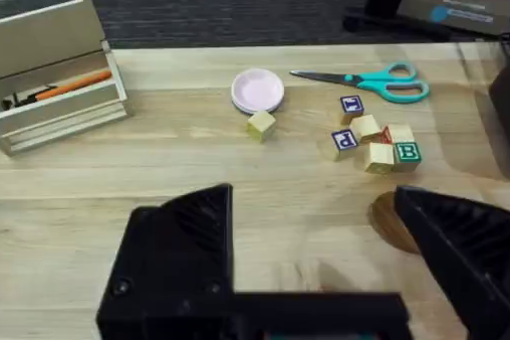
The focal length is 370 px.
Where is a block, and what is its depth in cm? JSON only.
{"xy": [261, 123], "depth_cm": 51.2}
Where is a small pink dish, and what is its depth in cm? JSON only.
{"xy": [257, 85], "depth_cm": 57.6}
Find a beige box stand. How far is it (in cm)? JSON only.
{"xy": [20, 59], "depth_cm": 53.6}
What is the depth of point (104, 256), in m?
0.455
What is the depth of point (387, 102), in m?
0.565
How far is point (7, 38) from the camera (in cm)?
50.8
